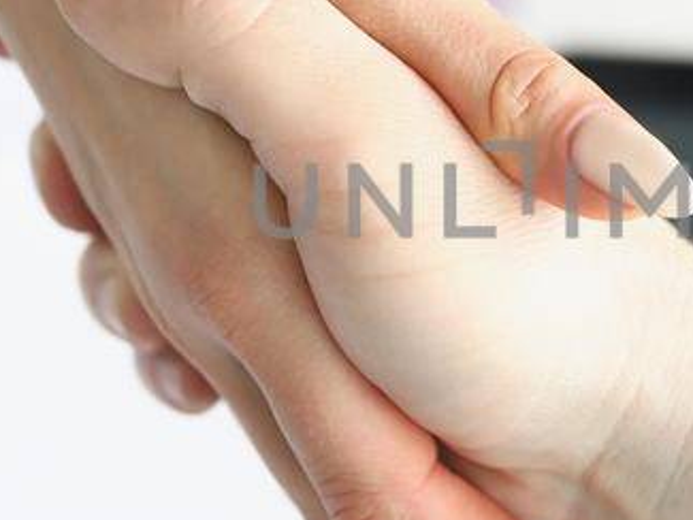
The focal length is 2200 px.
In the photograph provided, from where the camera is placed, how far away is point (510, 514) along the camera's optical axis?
59cm

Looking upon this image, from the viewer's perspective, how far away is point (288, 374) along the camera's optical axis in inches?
22.1

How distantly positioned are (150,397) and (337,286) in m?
0.12

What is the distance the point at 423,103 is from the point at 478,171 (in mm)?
21

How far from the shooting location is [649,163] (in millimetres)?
478

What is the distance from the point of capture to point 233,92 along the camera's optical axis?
1.73ft

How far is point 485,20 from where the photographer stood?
0.53m

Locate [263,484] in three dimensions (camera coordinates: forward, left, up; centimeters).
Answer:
(63, 2, -6)

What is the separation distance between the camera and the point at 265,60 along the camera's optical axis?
0.52m

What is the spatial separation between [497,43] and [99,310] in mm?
162

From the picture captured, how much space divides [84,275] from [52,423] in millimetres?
41

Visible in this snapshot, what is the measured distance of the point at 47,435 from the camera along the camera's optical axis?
0.63m

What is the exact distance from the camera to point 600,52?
30.5 inches

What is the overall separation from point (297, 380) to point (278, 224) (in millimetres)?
39

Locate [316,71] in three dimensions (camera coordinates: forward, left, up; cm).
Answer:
(52, 1, 4)

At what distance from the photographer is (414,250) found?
0.51 metres

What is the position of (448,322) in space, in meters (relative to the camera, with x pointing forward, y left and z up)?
(0.52, -0.02, -0.01)

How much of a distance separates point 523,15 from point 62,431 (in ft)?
0.81
